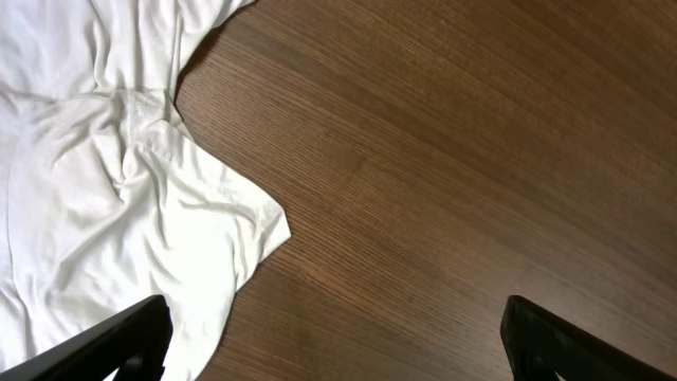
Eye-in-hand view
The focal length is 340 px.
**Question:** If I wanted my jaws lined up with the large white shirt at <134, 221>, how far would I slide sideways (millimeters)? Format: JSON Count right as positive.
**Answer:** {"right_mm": -130}

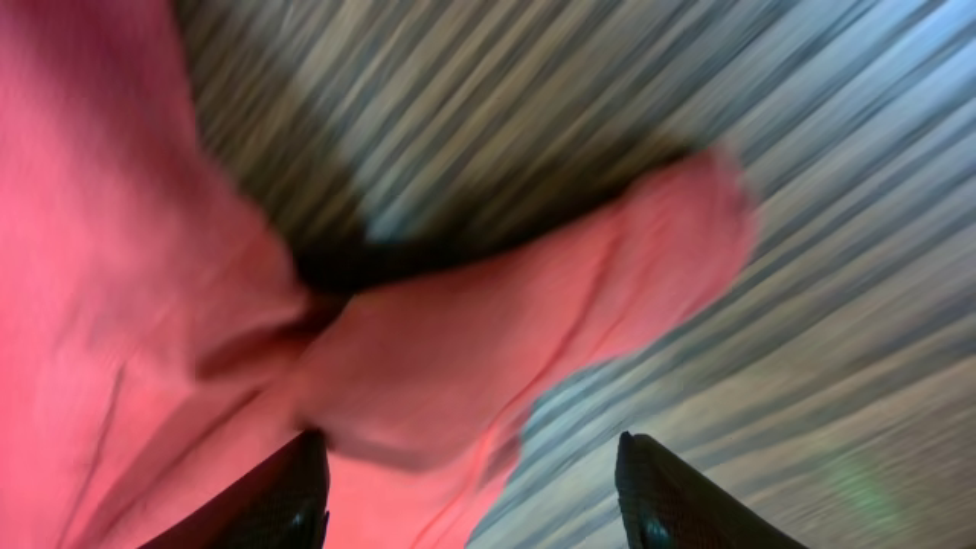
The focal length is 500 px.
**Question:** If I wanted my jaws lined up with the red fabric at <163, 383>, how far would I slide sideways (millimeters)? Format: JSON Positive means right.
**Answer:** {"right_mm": -64}

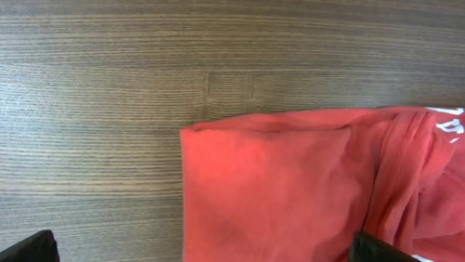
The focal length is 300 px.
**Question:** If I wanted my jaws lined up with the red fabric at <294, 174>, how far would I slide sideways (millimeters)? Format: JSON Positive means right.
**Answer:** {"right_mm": 74}

